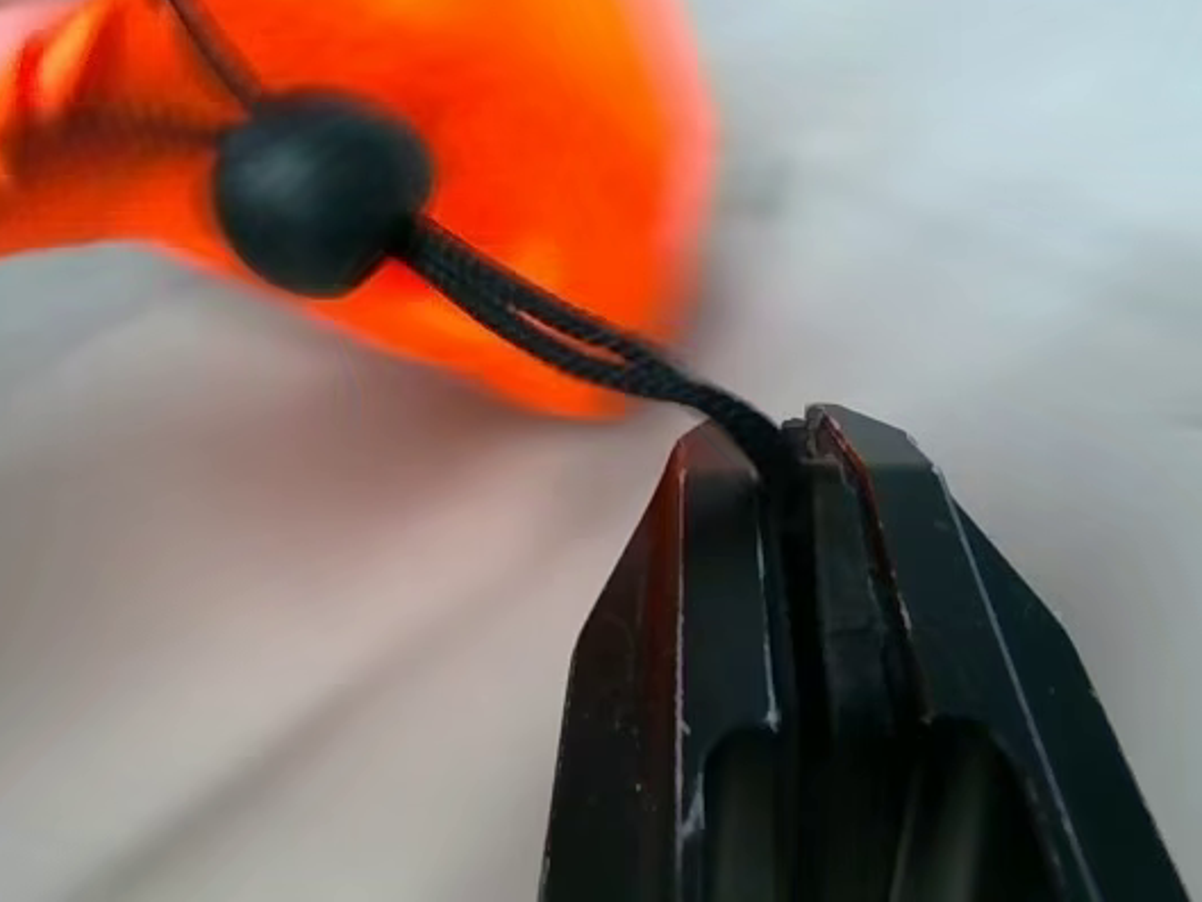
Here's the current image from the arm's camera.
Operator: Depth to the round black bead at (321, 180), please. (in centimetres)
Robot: About 8.1 cm.
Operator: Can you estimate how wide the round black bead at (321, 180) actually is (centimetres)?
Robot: About 1.8 cm.
